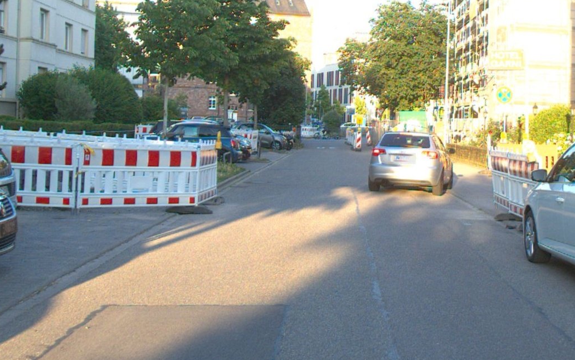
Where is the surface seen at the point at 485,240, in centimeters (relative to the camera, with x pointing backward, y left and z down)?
(-1202, -265, 77)

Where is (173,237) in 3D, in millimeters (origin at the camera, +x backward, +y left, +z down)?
(-11860, 1466, 702)

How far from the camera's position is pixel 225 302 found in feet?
25.0

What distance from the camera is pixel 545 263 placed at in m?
10.1

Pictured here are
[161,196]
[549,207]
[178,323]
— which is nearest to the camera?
[178,323]

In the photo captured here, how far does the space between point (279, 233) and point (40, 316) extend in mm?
5409

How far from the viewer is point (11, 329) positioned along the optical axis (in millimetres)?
6803

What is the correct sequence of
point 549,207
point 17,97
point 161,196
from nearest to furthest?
point 549,207, point 161,196, point 17,97

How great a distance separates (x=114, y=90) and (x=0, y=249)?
1449 inches

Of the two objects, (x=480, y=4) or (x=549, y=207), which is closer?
(x=549, y=207)

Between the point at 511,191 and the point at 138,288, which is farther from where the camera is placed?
the point at 511,191

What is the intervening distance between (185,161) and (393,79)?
50453 millimetres

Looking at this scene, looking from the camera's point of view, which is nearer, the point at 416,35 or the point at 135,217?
the point at 135,217

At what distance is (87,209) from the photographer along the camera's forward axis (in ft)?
49.4

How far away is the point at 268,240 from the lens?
11.5m

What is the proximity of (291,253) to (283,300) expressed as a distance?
2581mm

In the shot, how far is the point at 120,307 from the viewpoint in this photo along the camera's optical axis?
7489 mm

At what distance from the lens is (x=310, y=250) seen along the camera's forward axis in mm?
10566

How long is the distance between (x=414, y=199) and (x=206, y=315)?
40.2ft

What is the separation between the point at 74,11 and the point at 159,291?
5171 cm

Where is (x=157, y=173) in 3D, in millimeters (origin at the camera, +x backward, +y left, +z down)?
(-17731, 2515, -135)

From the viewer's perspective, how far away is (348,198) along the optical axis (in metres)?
18.5

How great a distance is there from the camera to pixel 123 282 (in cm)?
868
